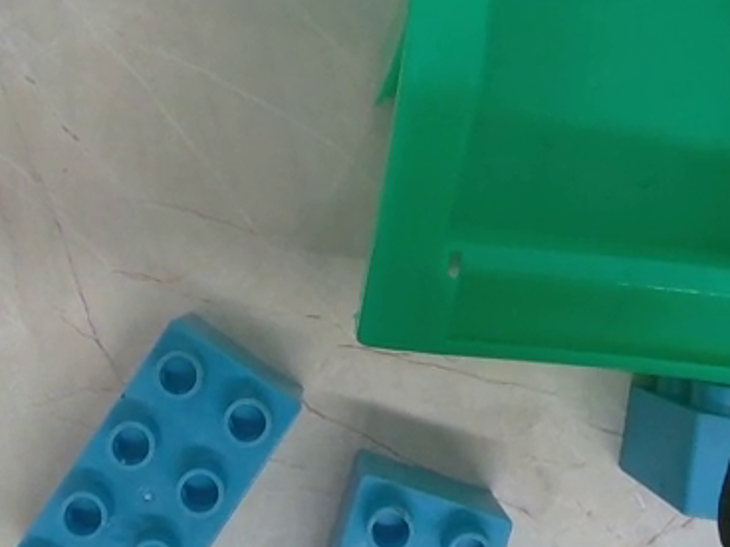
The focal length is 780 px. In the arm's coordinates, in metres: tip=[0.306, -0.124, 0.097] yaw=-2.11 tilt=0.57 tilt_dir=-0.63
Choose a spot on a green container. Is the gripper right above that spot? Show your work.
Green container: at (687, 151)
Where the gripper would land: (318, 394)
Offset right in the picture ≈ 0.084 m
Offset up in the picture ≈ 0.053 m
Picture right, in the arm's axes = (cos(yaw), sin(yaw)) = (cos(-2.11), sin(-2.11)) = (-0.513, -0.858)
Picture up, in the arm's axes = (-sin(yaw), cos(yaw)) = (0.858, -0.513)
Move = offset right × picture right + offset up × picture up = 0.084 × (-0.513, -0.858) + 0.053 × (0.858, -0.513) = (0.002, -0.099) m
New position = tip + move = (0.306, -0.124) + (0.002, -0.099) = (0.308, -0.223) m
Distance to move = √(0.002² + (-0.099)²) = 0.099 m
Lined up (within 0.02 m)? 0.099 ≥ 0.02, so no
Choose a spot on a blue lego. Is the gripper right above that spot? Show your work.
Blue lego: at (131, 520)
Where the gripper would land: (318, 394)
Offset right in the picture ≈ -0.037 m
Offset up in the picture ≈ -0.021 m
Picture right, in the arm's axes = (cos(yaw), sin(yaw)) = (cos(-2.11), sin(-2.11)) = (-0.513, -0.858)
Picture up, in the arm's axes = (-sin(yaw), cos(yaw)) = (0.858, -0.513)
Move = offset right × picture right + offset up × picture up = -0.037 × (-0.513, -0.858) + (-0.021) × (0.858, -0.513) = (0.001, 0.043) m
New position = tip + move = (0.306, -0.124) + (0.001, 0.043) = (0.307, -0.081) m
Distance to move = √(0.001² + 0.043²) = 0.043 m
Lined up (within 0.02 m)? 0.043 ≥ 0.02, so no
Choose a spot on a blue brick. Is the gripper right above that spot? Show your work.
Blue brick: at (683, 431)
Where the gripper would land: (318, 394)
Offset right in the picture ≈ 0.068 m
Offset up in the picture ≈ -0.005 m
Picture right, in the arm's axes = (cos(yaw), sin(yaw)) = (cos(-2.11), sin(-2.11)) = (-0.513, -0.858)
Picture up, in the arm's axes = (-sin(yaw), cos(yaw)) = (0.858, -0.513)
Move = offset right × picture right + offset up × picture up = 0.068 × (-0.513, -0.858) + (-0.005) × (0.858, -0.513) = (-0.039, -0.056) m
New position = tip + move = (0.306, -0.124) + (-0.039, -0.056) = (0.267, -0.180) m
Distance to move = √((-0.039)² + (-0.056)²) = 0.068 m
Lined up (within 0.02 m)? 0.068 ≥ 0.02, so no
